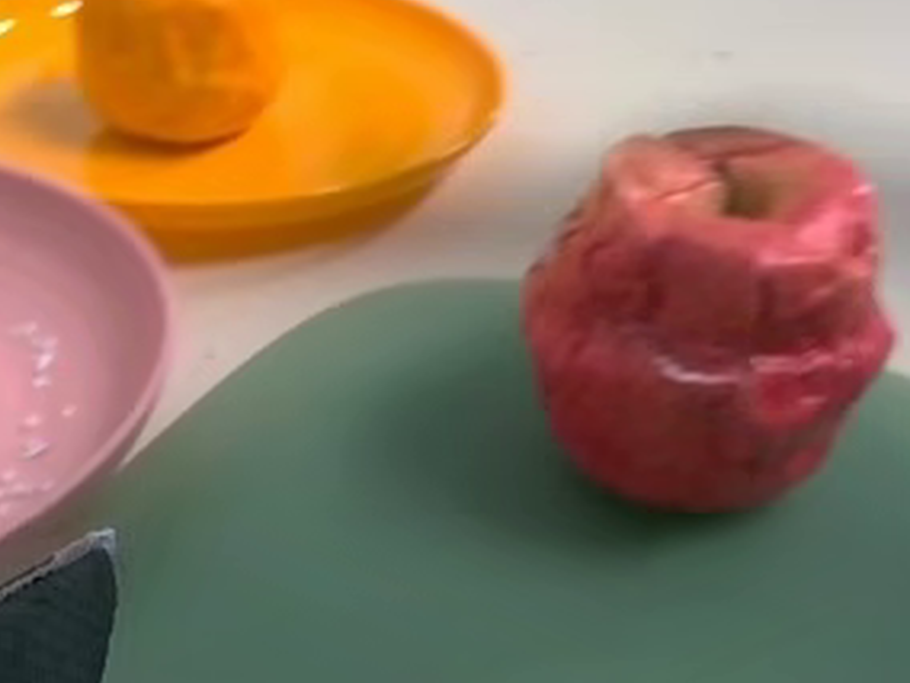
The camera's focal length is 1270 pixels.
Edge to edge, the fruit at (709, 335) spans 68 mm.
